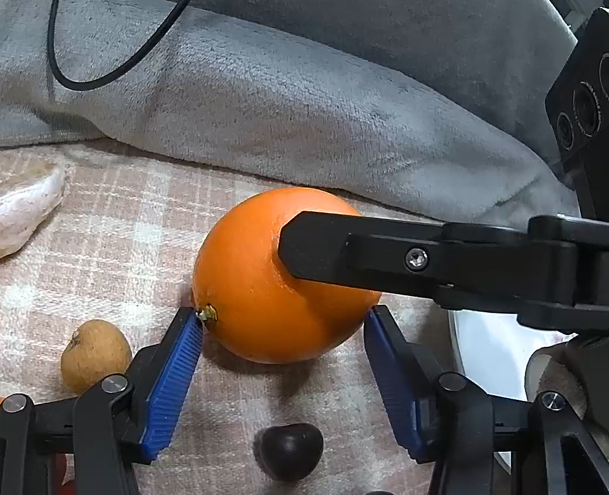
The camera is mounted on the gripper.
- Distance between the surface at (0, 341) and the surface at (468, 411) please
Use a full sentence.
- The 3D distance between the surface at (0, 341) and the surface at (468, 411) comes to 147 mm.
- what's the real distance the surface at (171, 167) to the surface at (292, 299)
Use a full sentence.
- A straight line from the surface at (171, 167) to the surface at (292, 299) would be 110 mm long.
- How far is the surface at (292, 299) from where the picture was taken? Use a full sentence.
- Looking through the camera, the surface at (292, 299) is about 105 mm away.
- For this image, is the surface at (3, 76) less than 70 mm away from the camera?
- no
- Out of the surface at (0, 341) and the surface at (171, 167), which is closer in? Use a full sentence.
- Measured from the camera, the closer of the surface at (0, 341) and the surface at (171, 167) is the surface at (0, 341).
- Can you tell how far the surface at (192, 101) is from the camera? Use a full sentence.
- Along the camera's viewing axis, the surface at (192, 101) is 152 mm out.
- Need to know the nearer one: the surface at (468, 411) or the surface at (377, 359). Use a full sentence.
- Out of the surface at (468, 411) and the surface at (377, 359), closest to the camera is the surface at (468, 411).
